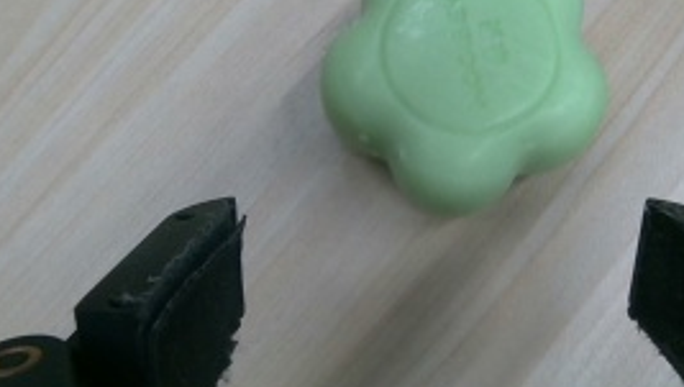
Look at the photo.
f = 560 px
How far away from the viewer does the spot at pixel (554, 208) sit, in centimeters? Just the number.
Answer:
14.6
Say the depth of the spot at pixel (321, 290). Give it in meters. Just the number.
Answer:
0.149
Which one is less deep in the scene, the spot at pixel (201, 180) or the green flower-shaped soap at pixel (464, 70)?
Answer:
green flower-shaped soap at pixel (464, 70)
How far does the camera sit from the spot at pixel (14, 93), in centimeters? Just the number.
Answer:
16.7
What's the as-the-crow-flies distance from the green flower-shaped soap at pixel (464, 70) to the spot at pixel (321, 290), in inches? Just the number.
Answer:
2.7
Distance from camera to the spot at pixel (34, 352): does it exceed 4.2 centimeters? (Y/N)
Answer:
Y
